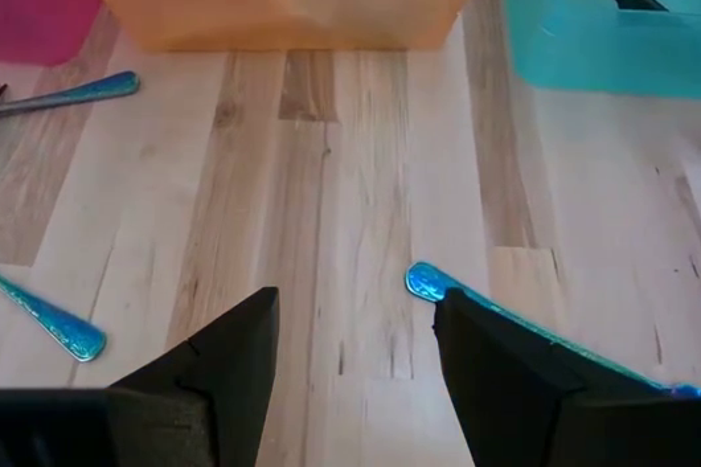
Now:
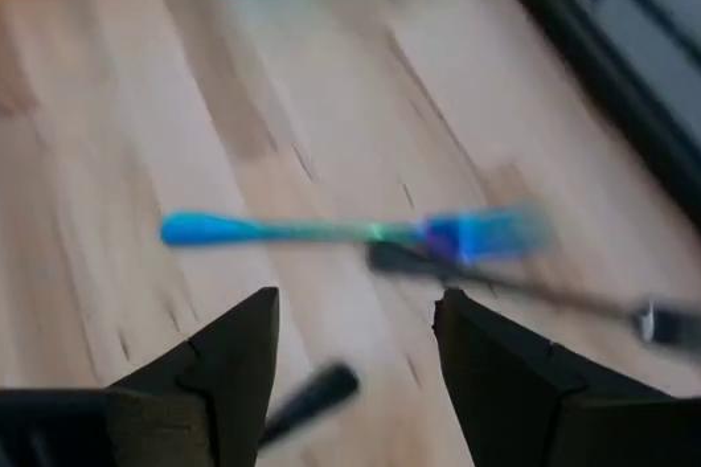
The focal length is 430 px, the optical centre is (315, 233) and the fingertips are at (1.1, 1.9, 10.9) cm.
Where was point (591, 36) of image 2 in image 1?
out of view
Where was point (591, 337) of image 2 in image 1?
out of view
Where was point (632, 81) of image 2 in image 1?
out of view
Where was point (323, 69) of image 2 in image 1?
[601, 184]
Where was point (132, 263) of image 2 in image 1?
[371, 289]
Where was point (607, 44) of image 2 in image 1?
out of view
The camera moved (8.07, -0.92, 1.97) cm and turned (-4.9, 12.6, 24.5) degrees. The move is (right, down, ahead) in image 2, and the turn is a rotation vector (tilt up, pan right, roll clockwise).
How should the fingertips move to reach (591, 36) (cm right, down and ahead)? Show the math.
In image 1: out of view, so can't triangulate
Estimated depth ≈ 26.4 cm
Right of the camera ≈ 17.2 cm
Down from the camera ≈ -12.3 cm
From the fingertips = (right, down, depth) − fingertips = (17.2, -12.3, 26.4) − (1.1, 1.9, 10.9) = (16.1, -14.2, 15.5) cm
If I closed now, would that point be between the fingertips? no
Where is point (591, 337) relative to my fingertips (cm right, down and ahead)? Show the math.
In image 1: out of view, so can't triangulate
Estimated depth ≈ 21.5 cm
Right of the camera = (x − centre x) × depth / focal length = (591 − 315) × 21.5 / 430 = 13.8 cm
Down from the camera = (y − centre y) × depth / focal length = (337 − 233) × 21.5 / 430 = 5.2 cm
From the fingertips = (right, down, depth) − fingertips = (13.8, 5.2, 21.5) − (1.1, 1.9, 10.9) = (12.7, 3.3, 10.6) cm
If I closed now, would that point be between the fingertips? no
